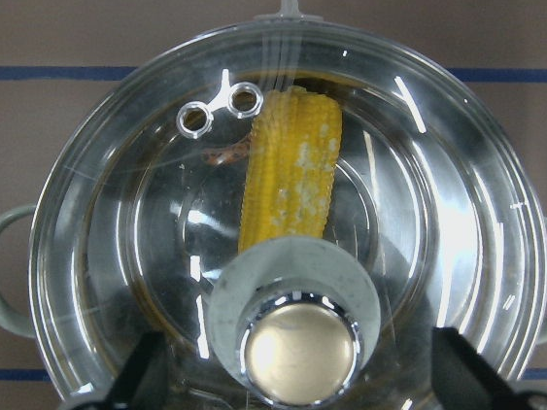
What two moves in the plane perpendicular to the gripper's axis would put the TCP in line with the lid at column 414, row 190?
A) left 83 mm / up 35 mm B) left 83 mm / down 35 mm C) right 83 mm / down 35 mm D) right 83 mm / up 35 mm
D
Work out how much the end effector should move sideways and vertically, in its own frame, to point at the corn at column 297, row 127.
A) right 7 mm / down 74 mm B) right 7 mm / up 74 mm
B
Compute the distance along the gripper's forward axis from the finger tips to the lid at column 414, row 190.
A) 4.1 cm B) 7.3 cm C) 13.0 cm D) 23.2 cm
C
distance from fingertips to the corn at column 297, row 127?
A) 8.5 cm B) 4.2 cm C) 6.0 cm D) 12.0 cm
D
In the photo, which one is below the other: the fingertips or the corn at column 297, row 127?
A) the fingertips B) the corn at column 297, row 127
A
